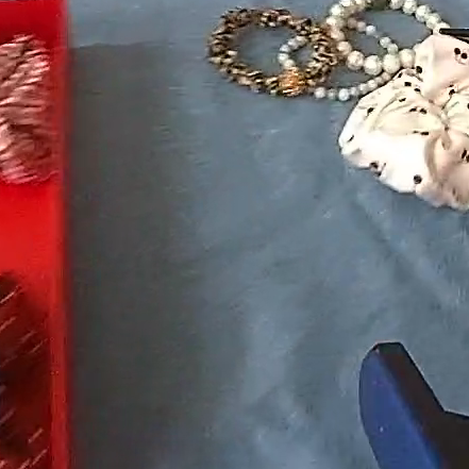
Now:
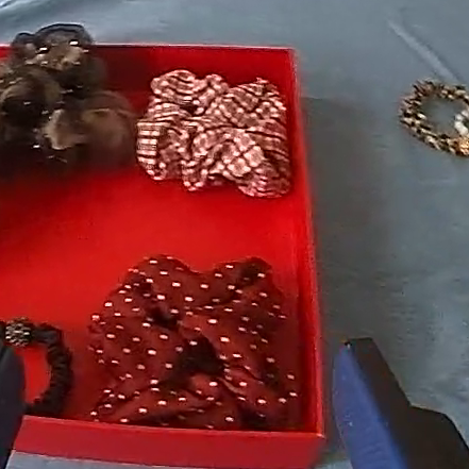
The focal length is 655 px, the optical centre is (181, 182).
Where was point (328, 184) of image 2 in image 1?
[113, 152]
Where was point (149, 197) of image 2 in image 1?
out of view
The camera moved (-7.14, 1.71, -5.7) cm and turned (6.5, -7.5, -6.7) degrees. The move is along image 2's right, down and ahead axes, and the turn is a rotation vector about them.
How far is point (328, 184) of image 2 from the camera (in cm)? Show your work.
In image 1: (113, 152)
Lens distortion: small
With the camera's turn undone = (113, 152) rotated by (-6.5, 7.5, 6.7) degrees = (198, 224)
Shift in x = 198 - 328 = -130 px
Pixels from centre = 198 - 181 = 17 px
Depth = (focal length × move right - pixels from centre × move ahead) / shift = (655 × (-7.14) - 17 × (-5.7)) / (-130) = (-4676.7 - (-96.9)) / (-130) = -4579.8 / (-130) = 35.2 cm
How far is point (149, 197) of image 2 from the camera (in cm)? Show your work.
In image 1: out of view, so can't triangulate
Depth ≈ 33.6 cm
